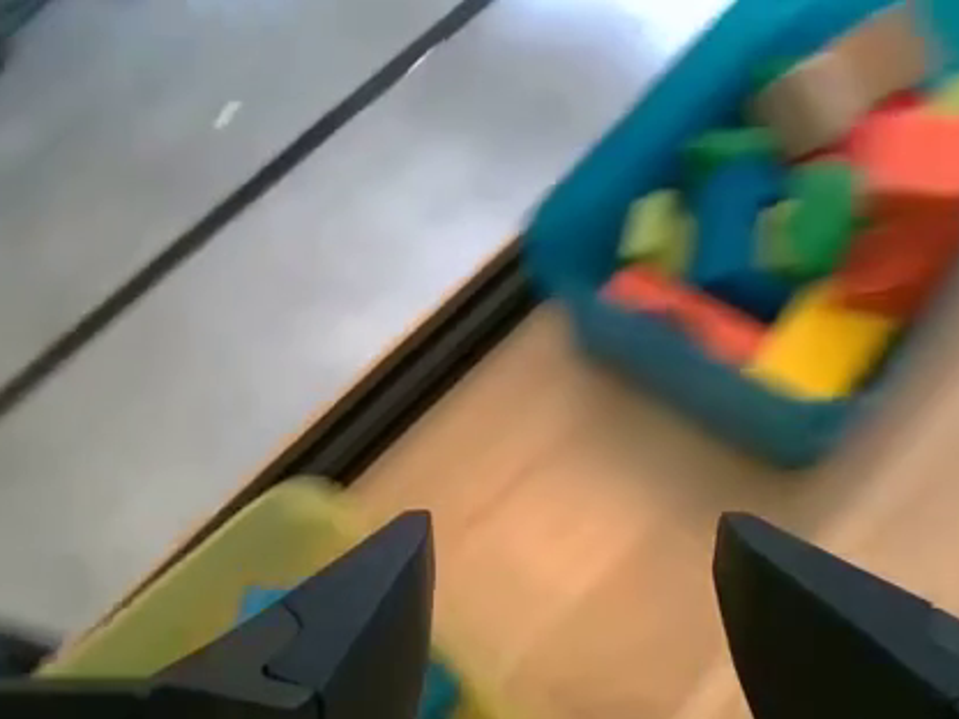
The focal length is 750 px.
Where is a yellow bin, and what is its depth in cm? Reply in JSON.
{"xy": [289, 533], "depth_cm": 23.3}
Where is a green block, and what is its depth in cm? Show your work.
Location: (821, 226)
Endpoints: (824, 162), (824, 273)
Span in the image = 273 - 162 = 111 px
Real span: about 3.6 cm
Distance from the camera = focal length * real span / span in the image = 750 * 3.6 / 111 = 24.3 cm
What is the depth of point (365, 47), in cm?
188.4
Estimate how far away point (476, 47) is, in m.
1.793
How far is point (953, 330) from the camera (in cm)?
28.0
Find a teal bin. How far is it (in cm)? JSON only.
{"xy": [782, 427], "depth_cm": 23.6}
